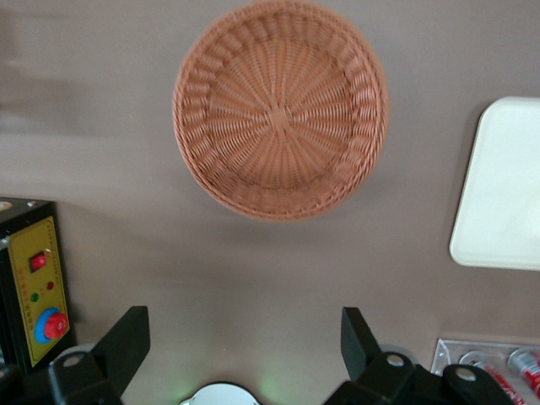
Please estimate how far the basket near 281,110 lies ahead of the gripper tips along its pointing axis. approximately 0.349 m
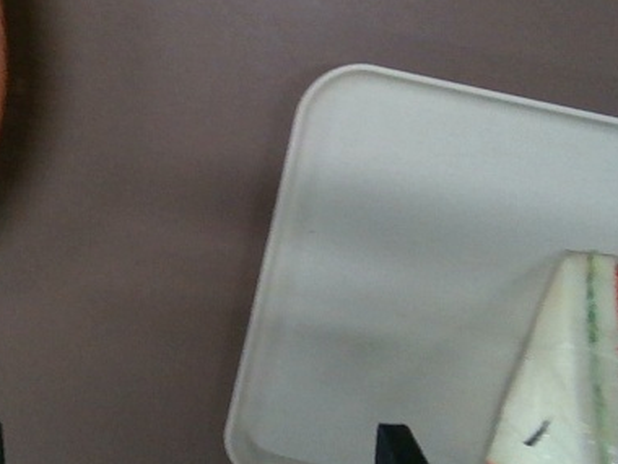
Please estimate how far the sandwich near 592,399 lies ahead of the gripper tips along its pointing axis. approximately 0.189 m
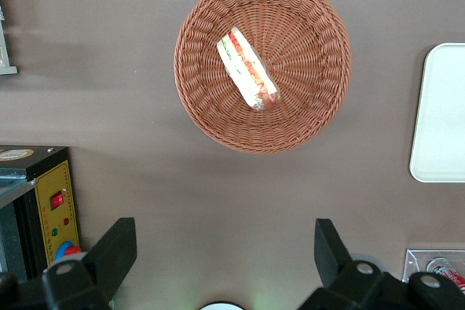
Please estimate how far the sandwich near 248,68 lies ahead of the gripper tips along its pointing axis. approximately 0.319 m
